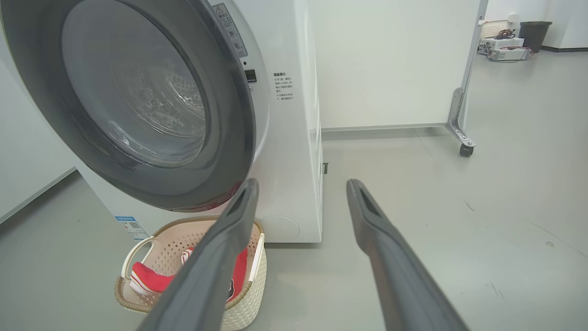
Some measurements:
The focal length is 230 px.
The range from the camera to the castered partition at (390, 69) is 84 cm.
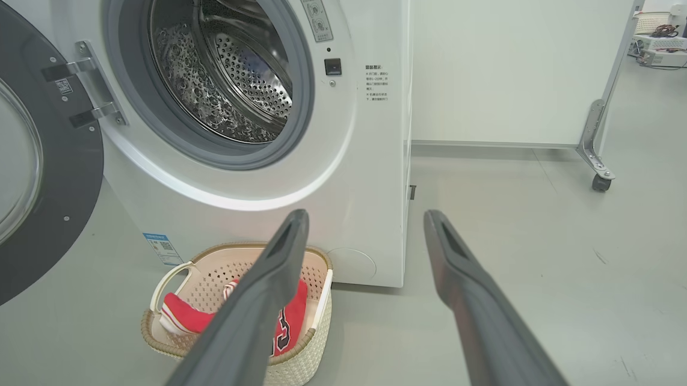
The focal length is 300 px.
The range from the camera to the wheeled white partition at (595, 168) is 81 cm.
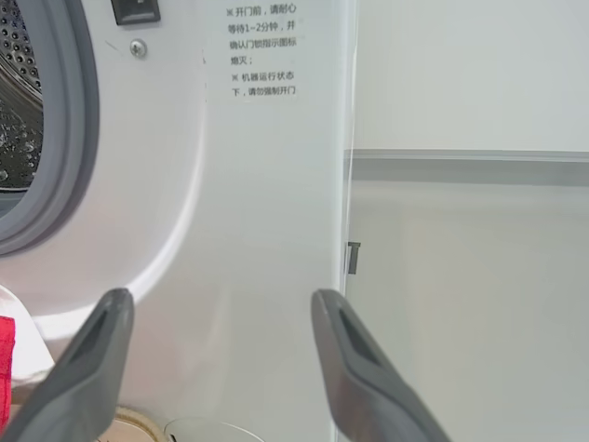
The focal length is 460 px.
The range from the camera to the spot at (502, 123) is 81 cm.
